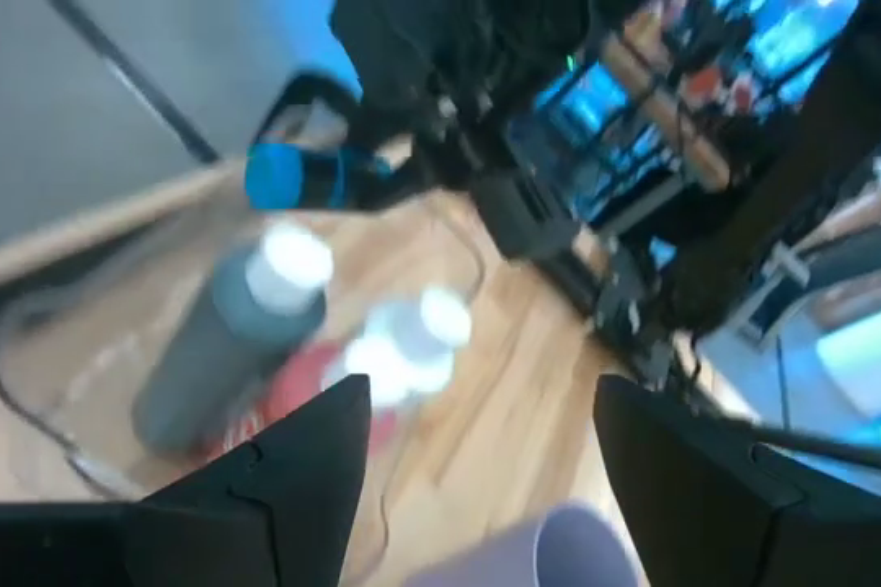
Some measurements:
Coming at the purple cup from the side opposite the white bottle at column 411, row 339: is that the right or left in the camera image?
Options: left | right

right

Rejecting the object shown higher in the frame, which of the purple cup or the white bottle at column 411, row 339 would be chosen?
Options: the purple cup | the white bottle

the purple cup

